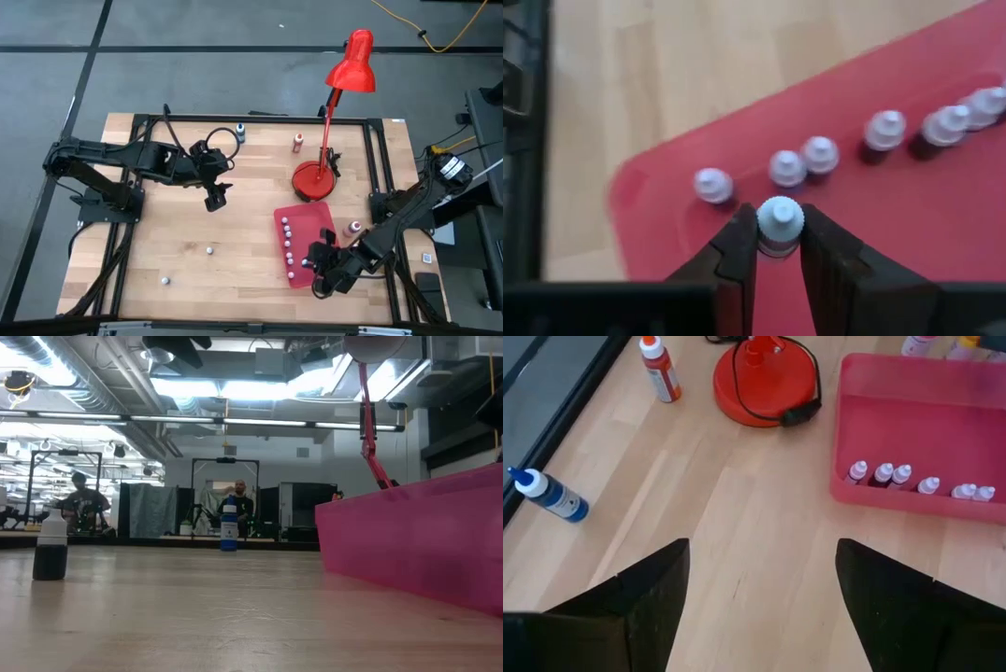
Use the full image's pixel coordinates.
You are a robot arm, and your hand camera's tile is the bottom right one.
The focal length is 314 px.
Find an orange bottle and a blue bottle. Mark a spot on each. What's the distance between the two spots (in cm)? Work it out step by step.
Orange bottle: at (658, 364), depth ≈ 40.0 cm
Blue bottle: at (552, 495), depth ≈ 34.5 cm
Gap in the image plane ≈ 19.8 cm
Depth gap = 40.0 − 34.5 = 5.5 cm
Distance = √(gap in the image plane² + depth gap²) = √(19.8² + 5.5²) = 20.5 cm
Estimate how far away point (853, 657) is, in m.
0.329
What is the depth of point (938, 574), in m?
0.353
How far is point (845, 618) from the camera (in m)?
0.343
